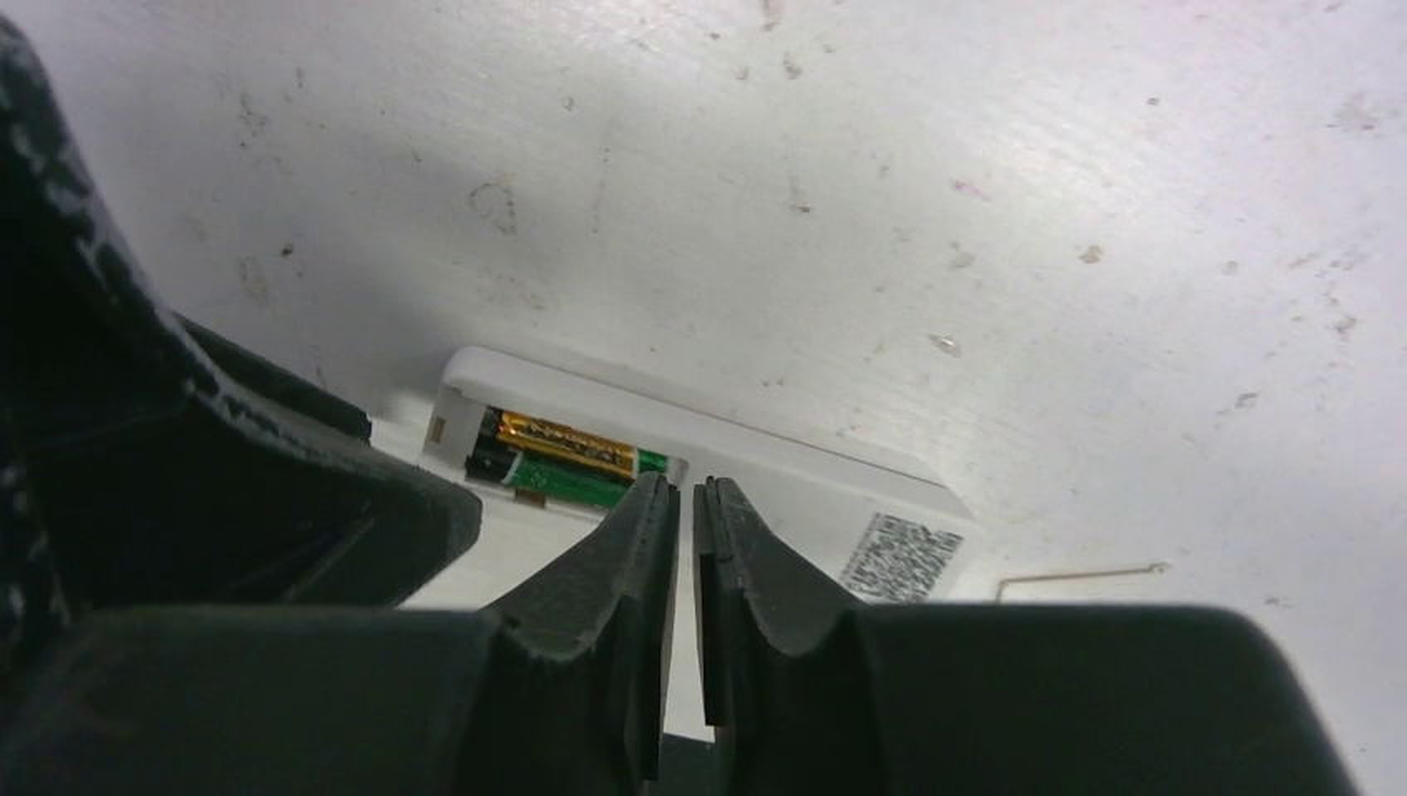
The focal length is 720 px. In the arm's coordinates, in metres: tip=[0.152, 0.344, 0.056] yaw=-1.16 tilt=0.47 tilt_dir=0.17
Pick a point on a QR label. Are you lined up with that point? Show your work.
QR label: pixel (901, 559)
Spot straight below the gripper: (671, 424)
Gap right in the picture ≈ 0.064 m
Gap up in the picture ≈ -0.044 m
Picture right, in the arm's axes = (cos(yaw), sin(yaw)) = (cos(-1.16), sin(-1.16)) = (0.399, -0.917)
Picture up, in the arm's axes = (-sin(yaw), cos(yaw)) = (0.917, 0.399)
Move = gap right · picture right + gap up · picture up = 0.064 · (0.399, -0.917) + (-0.044) · (0.917, 0.399) = (-0.015, -0.076) m
Target = tip + move = (0.152, 0.344) + (-0.015, -0.076) = (0.137, 0.268) m
Distance to move = √((-0.015)² + (-0.076)²) = 0.077 m
Lined up (within 0.02 m)? 0.077 ≥ 0.02, so no
